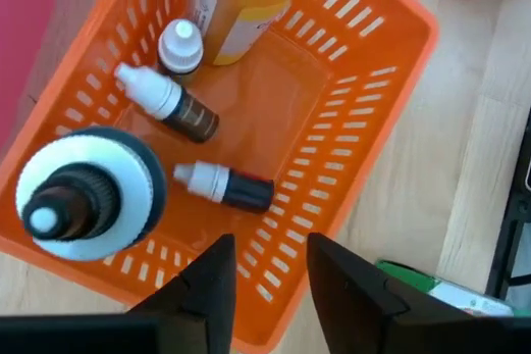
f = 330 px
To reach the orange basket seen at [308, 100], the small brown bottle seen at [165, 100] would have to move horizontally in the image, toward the right.
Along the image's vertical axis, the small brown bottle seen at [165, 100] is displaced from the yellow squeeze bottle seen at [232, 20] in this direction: down.
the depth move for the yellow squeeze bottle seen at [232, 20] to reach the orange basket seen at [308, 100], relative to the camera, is farther
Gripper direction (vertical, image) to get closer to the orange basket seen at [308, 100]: up.
